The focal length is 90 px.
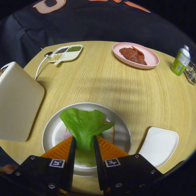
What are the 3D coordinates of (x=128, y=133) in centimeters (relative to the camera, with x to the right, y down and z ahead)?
(6.6, 8.2, 16.7)

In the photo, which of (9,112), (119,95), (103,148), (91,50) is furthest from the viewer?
(91,50)

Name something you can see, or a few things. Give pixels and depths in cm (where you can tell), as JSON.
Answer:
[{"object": "small green bottle", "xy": [180, 61]}, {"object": "round grey plate", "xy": [52, 130], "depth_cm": 18.0}, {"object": "counter", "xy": [98, 81], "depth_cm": 26.8}, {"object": "leafy greens", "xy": [83, 124], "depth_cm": 14.9}, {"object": "pink plate", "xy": [151, 58], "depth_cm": 30.5}, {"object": "cream toaster", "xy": [12, 105], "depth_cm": 12.9}]

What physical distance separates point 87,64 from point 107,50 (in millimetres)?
155

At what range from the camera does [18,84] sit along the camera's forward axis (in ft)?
0.456

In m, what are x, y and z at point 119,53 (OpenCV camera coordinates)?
(0.099, -0.215, 0.329)

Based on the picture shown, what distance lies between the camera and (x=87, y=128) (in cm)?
14.5

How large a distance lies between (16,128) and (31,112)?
0.070 m

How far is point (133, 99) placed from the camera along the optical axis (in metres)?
0.232

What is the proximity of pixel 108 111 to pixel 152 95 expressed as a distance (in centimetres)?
15.0

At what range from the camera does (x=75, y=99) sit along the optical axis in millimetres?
242

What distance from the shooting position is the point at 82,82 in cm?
27.0

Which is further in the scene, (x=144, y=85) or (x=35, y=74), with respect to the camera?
(x=35, y=74)

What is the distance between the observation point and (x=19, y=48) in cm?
44.2

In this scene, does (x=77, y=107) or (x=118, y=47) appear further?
(x=118, y=47)

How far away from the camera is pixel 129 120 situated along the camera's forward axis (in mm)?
206

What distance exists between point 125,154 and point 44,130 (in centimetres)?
17.8

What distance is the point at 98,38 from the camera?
0.497 m
